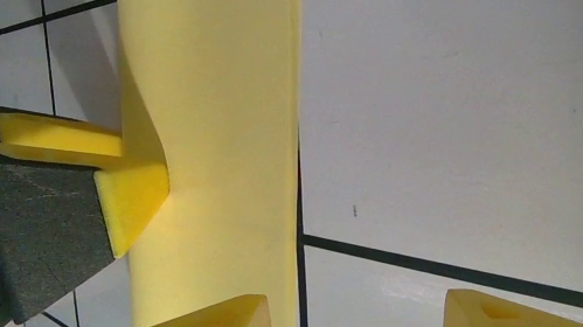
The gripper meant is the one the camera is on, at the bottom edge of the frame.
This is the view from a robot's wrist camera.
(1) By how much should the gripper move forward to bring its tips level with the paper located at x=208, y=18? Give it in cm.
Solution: 11.6cm
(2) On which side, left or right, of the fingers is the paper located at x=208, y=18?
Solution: left
